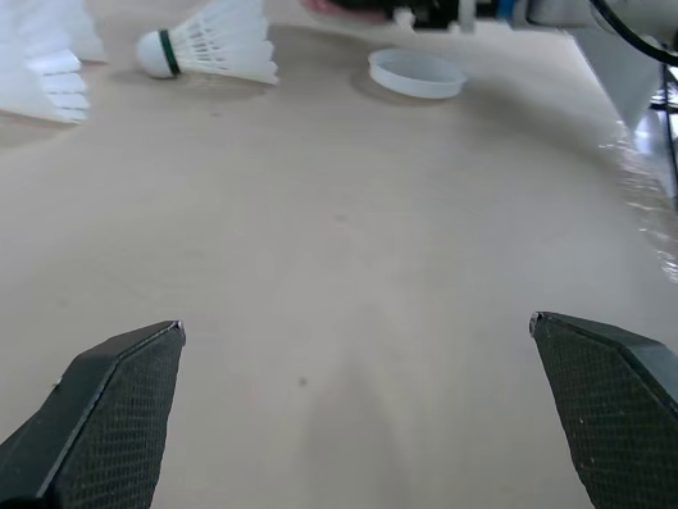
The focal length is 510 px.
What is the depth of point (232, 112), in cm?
28.0
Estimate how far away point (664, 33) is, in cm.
31.3
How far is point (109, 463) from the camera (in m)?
0.07
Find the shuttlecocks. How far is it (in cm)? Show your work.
Pixel: (214, 46)
Edges: (145, 34), (268, 34)
Size in the image = 268 - 145 = 123 px
True size ≈ 7.1 cm
Depth = focal length × true size / size in the image = 510 × 7.1 / 123 = 29.4 cm
